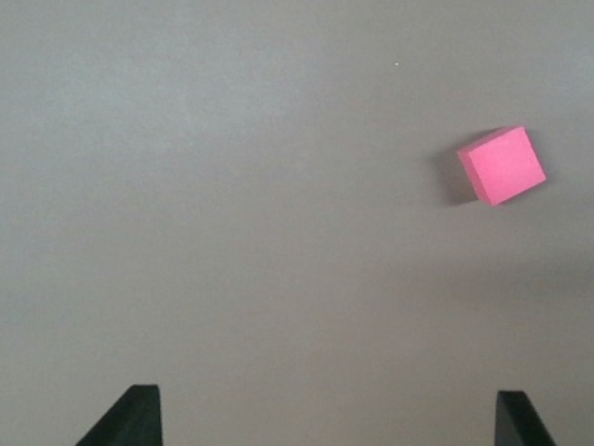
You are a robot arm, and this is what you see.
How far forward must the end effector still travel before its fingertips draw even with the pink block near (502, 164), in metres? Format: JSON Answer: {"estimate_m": 0.399}
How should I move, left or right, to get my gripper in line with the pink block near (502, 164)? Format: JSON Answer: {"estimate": "right"}
